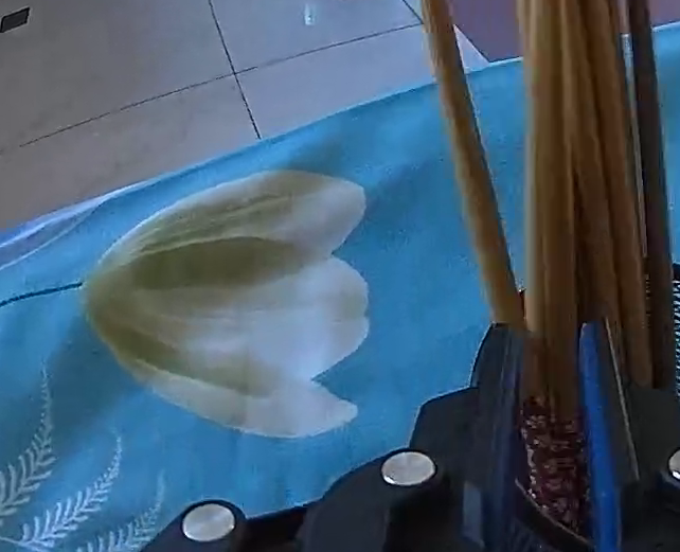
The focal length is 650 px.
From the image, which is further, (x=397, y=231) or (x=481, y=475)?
(x=397, y=231)

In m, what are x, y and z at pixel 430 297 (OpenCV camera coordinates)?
(0.039, 0.009, 0.282)

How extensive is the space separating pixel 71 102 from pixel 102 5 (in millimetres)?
437

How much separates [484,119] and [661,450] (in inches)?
10.58

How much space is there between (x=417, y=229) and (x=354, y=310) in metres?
0.050

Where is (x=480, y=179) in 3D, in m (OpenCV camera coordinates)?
(0.032, -0.022, 0.145)

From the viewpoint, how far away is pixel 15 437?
25.0 cm

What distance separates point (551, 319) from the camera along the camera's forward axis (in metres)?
0.154

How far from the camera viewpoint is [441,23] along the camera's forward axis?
15.3 centimetres

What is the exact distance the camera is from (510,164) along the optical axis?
0.311m

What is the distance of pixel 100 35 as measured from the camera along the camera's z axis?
1694mm

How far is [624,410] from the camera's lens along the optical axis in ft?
0.299

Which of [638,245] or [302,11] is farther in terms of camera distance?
[302,11]

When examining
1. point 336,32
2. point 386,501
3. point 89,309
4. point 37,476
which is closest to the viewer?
point 386,501

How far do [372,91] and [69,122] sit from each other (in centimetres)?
76.7

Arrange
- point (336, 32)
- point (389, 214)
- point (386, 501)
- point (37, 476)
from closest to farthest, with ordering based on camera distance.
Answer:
point (386, 501) → point (37, 476) → point (389, 214) → point (336, 32)

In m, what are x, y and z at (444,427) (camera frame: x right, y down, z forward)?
(0.015, 0.023, 0.097)

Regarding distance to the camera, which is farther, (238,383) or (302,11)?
(302,11)

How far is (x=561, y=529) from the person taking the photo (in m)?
0.136

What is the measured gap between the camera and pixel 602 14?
13.2 cm

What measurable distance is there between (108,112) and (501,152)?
1.399 metres

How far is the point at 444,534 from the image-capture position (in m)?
0.078

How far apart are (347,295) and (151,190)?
0.109m
